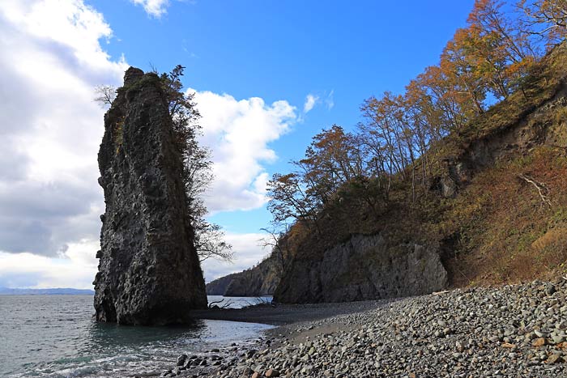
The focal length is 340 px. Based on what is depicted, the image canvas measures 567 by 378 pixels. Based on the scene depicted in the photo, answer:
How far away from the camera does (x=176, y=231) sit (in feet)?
79.2

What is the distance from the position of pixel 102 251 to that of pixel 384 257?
2302cm

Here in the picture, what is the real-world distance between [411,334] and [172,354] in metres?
9.08

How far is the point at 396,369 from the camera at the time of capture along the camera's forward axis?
6.59 metres

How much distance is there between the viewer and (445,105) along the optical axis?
114 ft

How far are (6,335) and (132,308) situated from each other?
6975mm

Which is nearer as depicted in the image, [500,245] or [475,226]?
[500,245]

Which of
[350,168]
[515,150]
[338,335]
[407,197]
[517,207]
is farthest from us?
[350,168]

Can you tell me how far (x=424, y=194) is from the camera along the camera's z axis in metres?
32.5

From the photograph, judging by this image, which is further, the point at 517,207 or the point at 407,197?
the point at 407,197

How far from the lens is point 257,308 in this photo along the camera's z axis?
29.9 metres

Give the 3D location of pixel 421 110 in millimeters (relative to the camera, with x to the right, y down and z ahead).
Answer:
(13459, -7657, 33281)

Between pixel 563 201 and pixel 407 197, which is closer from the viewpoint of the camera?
pixel 563 201

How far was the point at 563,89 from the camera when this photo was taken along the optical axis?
26.5 m

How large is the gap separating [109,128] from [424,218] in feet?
96.5

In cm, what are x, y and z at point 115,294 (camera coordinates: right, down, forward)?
(-1160, 727, 2358)

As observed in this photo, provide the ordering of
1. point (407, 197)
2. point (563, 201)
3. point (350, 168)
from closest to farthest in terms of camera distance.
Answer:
point (563, 201) → point (407, 197) → point (350, 168)

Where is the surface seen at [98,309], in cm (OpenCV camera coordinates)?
(-1373, 895, 2533)

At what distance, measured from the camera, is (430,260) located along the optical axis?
25.3 metres

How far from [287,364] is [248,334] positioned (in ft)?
30.8

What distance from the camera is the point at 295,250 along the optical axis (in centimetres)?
3741

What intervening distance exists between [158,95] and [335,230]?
21077 millimetres

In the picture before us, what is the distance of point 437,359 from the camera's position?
671 cm
